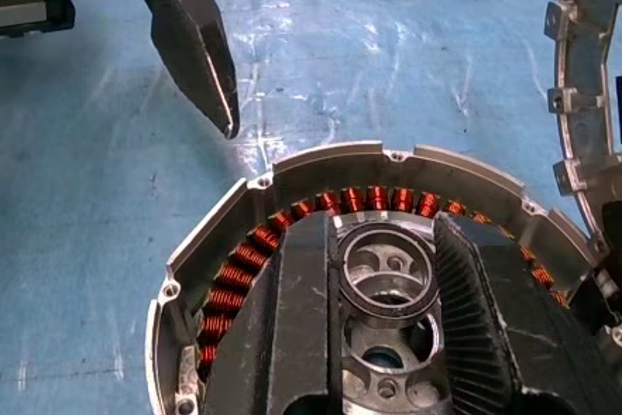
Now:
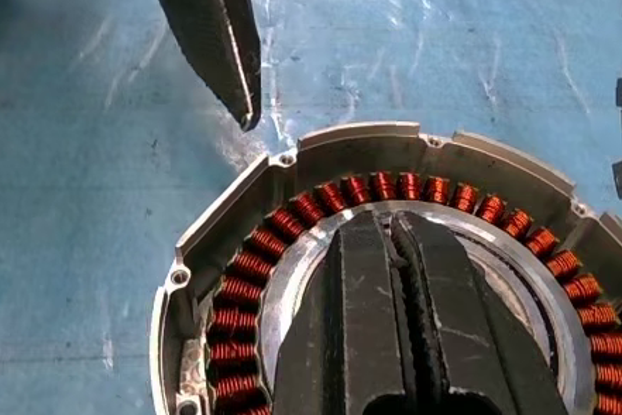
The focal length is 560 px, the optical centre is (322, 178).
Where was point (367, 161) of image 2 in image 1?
[340, 178]
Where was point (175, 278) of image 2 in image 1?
[167, 292]
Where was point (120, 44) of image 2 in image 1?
[120, 91]
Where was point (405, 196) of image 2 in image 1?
[373, 207]
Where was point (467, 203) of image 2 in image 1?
[429, 210]
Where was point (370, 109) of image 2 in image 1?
[349, 130]
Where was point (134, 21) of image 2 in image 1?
[132, 70]
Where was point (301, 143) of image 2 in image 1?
[276, 166]
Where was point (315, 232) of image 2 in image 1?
hidden
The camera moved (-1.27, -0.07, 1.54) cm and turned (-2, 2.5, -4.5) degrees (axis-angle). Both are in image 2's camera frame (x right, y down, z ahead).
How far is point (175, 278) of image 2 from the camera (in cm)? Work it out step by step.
Match in image 1: (167, 292)
Lens distortion: small
Corrected for the turn = (167, 292) rotated by (2, -2.5, 4.5) degrees = (134, 260)
Disparity in x = 134 - 175 = -41 px
Pixels from centre = 134 - 322 = -188 px
Depth = (focal length × move right - pixels from centre × move ahead) / disparity = (560 × (-1.27) - (-188) × 1.54) / (-41) = (-711.2 - (-289.52)) / (-41) = -421.68 / (-41) = 10.3 cm
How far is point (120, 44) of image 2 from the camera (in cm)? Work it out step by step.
Match in image 1: (120, 91)
Lens distortion: small
Corrected for the turn = (120, 91) rotated by (2, -2.5, 4.5) degrees = (99, 52)
Disparity in x = 99 - 120 = -21 px
Pixels from centre = 99 - 322 = -223 px
Depth = (focal length × move right - pixels from centre × move ahead) / disparity = (560 × (-1.27) - (-223) × 1.54) / (-21) = (-711.2 - (-343.42)) / (-21) = -367.78 / (-21) = 17.5 cm
